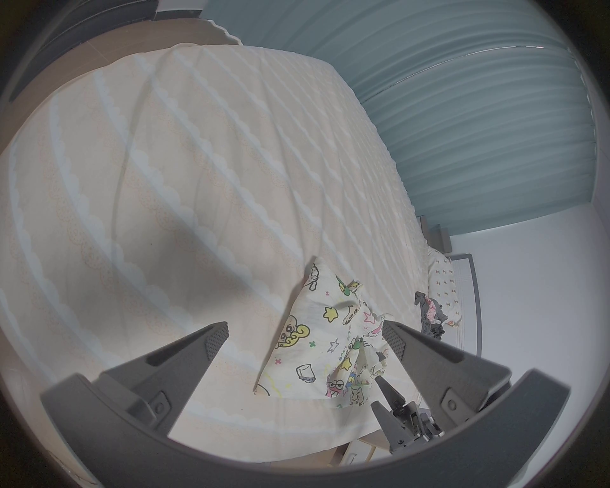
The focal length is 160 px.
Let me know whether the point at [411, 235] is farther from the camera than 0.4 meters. yes
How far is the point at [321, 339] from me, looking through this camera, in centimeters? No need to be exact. 18 centimeters
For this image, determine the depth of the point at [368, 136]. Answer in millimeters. 694 millimeters
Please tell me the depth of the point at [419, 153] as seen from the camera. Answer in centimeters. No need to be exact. 107 centimeters
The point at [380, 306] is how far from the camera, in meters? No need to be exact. 0.42 meters
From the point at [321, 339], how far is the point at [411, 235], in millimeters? 967 millimeters
